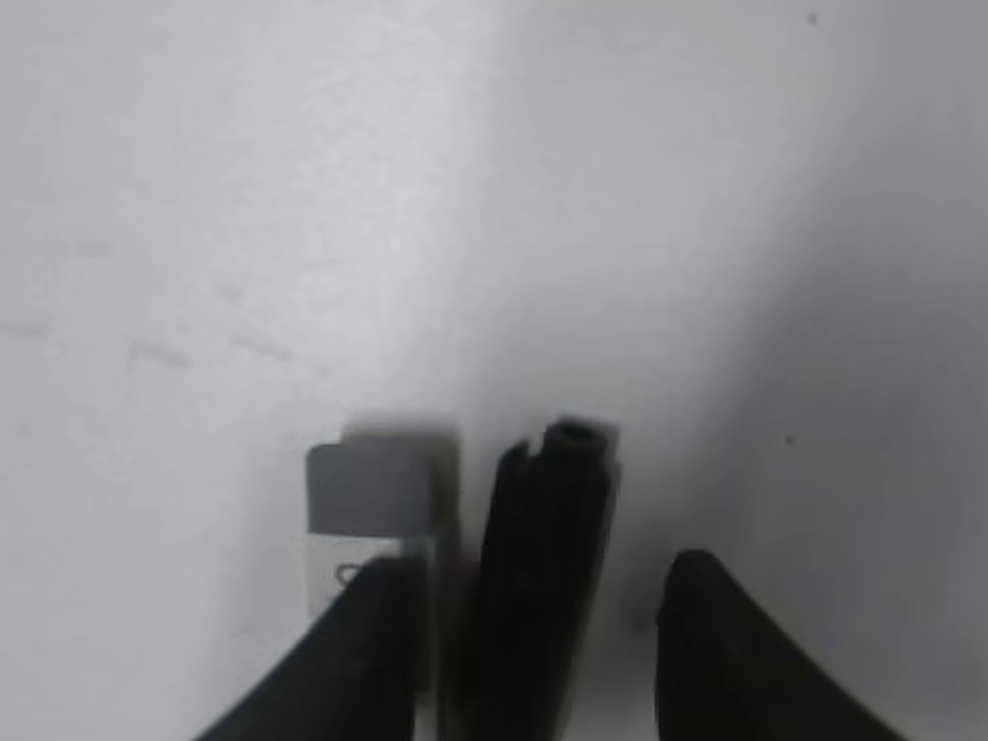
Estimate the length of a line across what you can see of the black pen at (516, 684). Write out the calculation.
Physical size ≈ 1.2 cm
Edges: (464, 674), (567, 694)
Apparent size = sqrt((567 - 464)^2 + (694 - 674)^2) = 105 px
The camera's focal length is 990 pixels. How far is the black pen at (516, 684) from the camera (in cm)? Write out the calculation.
Distance from the camera = focal length * physical size / apparent size = 990 * 1.2 / 105 = 11.3 cm
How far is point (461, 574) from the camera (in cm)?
11.5
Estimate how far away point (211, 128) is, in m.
0.097
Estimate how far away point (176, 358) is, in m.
0.106
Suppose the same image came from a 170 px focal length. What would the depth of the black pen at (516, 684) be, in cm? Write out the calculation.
Distance from the camera = focal length * physical size / apparent size = 170 * 1.2 / 105 = 1.9 cm
